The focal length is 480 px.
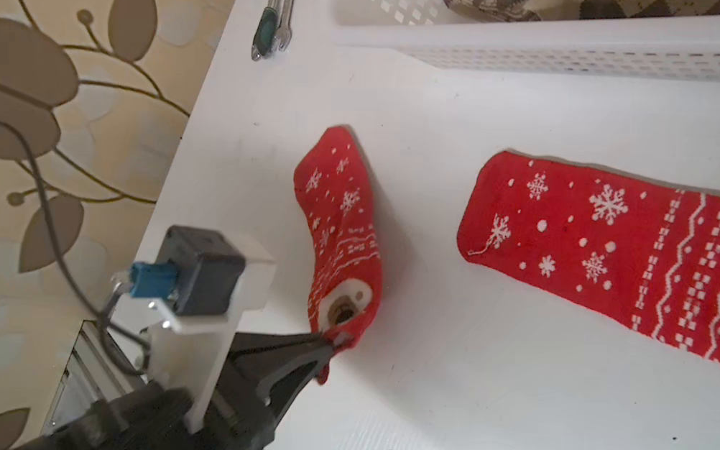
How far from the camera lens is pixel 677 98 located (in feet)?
0.905

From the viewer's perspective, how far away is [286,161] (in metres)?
0.508

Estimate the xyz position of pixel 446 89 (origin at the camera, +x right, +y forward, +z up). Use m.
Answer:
(0.071, 0.391, 0.100)

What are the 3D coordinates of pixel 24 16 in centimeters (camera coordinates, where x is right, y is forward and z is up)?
(-38.6, 61.6, 22.2)

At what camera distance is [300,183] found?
47.5 cm

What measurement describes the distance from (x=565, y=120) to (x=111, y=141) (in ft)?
2.025

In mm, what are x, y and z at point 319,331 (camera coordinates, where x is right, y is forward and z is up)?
(-27, 346, -72)

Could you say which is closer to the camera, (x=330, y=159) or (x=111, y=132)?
(x=330, y=159)

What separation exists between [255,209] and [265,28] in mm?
207

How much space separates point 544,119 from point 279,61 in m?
0.337

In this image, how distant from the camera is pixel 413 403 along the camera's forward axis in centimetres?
33.7

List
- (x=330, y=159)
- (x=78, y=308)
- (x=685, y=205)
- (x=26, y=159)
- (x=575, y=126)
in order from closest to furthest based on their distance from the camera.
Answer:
(x=685, y=205)
(x=575, y=126)
(x=330, y=159)
(x=26, y=159)
(x=78, y=308)

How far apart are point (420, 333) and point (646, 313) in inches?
5.98

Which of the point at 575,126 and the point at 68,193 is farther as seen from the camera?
the point at 68,193

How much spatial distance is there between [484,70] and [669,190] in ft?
0.540

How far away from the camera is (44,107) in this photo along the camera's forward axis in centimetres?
65.0

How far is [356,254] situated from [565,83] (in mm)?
187

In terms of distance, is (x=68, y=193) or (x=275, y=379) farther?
(x=68, y=193)

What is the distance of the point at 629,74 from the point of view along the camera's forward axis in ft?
0.960

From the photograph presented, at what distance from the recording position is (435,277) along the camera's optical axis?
353mm

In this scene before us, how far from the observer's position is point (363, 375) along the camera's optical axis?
37.2 cm

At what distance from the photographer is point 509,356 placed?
0.301 meters

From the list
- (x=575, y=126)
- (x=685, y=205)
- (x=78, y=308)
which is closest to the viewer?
(x=685, y=205)
